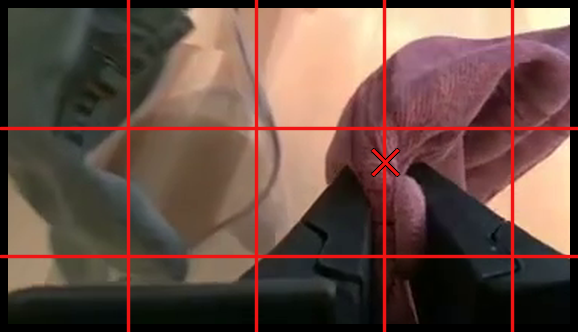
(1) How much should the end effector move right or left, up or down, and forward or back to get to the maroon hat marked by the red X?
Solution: Left 0.003 metres, then up 0.013 metres, then back 0.016 metres
